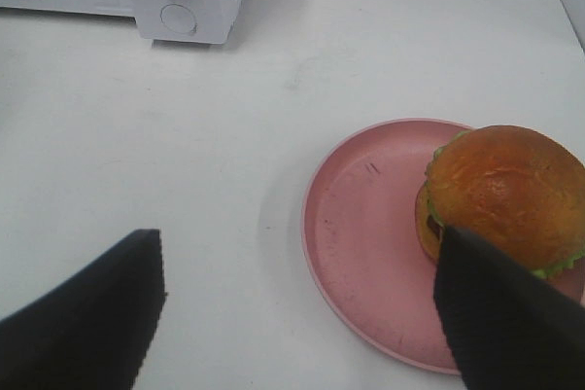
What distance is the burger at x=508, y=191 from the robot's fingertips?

18.9 centimeters.

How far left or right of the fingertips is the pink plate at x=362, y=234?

5.6 centimeters right.

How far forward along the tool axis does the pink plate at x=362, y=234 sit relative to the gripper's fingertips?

23.5 centimeters.

